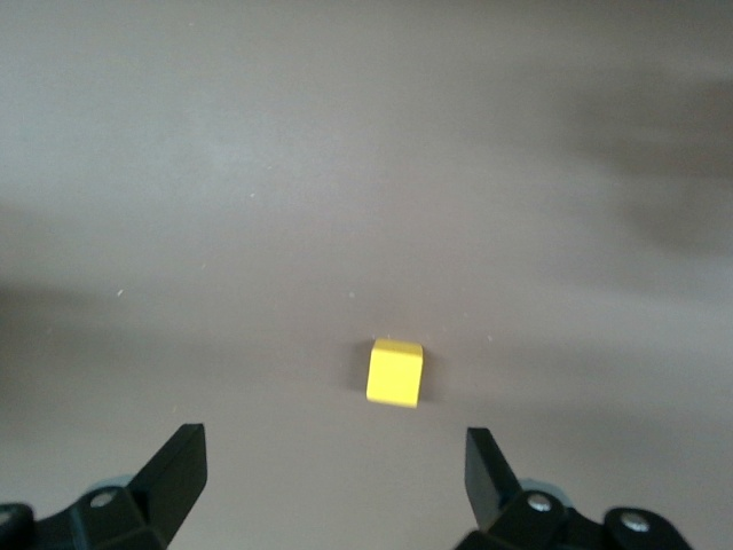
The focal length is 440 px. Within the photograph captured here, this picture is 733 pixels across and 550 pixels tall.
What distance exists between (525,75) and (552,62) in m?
0.03

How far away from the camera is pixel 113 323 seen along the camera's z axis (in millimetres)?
505

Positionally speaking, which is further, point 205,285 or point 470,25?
point 205,285

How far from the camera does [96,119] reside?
0.48 metres

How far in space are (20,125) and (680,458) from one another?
797mm

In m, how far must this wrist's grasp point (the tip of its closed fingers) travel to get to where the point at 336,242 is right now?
0.32

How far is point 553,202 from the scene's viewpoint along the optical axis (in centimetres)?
43.8

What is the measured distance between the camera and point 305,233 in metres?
0.47

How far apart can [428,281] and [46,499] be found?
21.13 inches

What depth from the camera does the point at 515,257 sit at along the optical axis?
0.45 m

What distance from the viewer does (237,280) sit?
0.48 m

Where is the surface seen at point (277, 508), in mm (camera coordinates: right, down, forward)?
(-105, 266, 506)

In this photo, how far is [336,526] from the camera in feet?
1.64

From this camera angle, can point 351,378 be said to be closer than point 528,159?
No

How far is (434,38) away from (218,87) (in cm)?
22.8

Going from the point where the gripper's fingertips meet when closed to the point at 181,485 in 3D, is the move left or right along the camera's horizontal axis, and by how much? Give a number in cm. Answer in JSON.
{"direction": "left", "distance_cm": 4.5}

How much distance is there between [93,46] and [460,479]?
2.018 feet

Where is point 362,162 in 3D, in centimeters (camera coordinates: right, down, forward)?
(-0.7, -11.8, 45.5)

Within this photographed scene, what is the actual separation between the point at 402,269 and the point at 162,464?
35.8cm

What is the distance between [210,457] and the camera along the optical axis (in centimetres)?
51.0

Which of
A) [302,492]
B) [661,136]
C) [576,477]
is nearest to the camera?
[661,136]

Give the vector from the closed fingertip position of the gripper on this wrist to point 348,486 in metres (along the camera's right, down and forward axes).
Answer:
(-0.012, 0.175, 0.330)

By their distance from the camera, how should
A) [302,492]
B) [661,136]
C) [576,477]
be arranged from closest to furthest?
[661,136] → [576,477] → [302,492]

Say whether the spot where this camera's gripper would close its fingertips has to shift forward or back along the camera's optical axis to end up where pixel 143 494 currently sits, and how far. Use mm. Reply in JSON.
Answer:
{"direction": "back", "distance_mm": 51}

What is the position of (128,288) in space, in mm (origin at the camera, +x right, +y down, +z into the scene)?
(-272, 13, 499)

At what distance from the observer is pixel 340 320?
475mm
